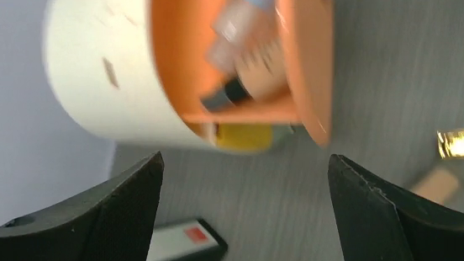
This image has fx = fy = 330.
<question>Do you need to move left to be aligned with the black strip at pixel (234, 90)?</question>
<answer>Yes.</answer>
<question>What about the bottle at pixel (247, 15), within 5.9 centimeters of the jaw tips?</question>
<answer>No.</answer>
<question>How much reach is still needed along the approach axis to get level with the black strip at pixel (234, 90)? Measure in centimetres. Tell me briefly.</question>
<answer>Roughly 9.0 centimeters ahead of the tips.</answer>
